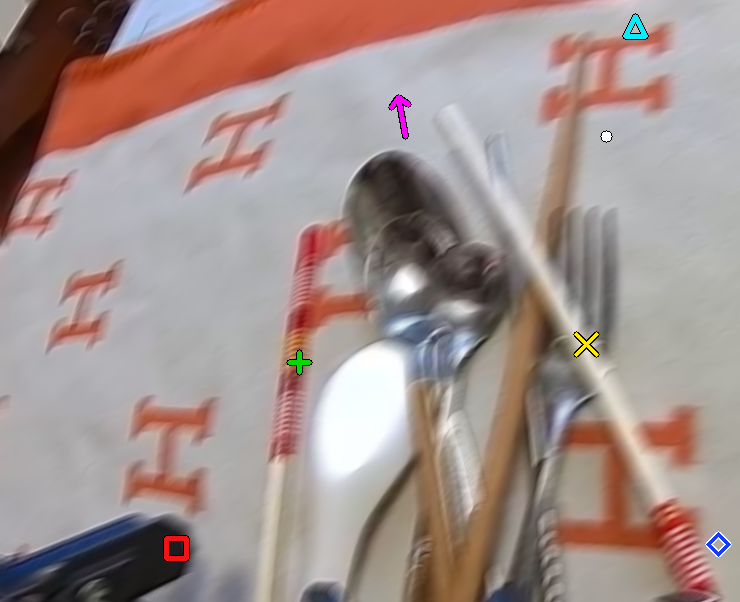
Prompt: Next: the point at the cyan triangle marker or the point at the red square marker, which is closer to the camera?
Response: the point at the red square marker

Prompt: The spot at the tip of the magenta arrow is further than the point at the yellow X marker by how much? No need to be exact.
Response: 91 millimetres

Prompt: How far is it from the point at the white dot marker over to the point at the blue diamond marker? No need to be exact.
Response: 132 millimetres

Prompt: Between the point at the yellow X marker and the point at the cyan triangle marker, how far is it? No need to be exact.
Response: 134 millimetres

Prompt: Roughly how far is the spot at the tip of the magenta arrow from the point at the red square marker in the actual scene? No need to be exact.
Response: 186 millimetres

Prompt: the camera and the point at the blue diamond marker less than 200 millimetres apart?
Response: yep

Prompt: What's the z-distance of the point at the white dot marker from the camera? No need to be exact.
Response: 205 millimetres

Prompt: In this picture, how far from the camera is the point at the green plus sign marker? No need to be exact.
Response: 227 millimetres

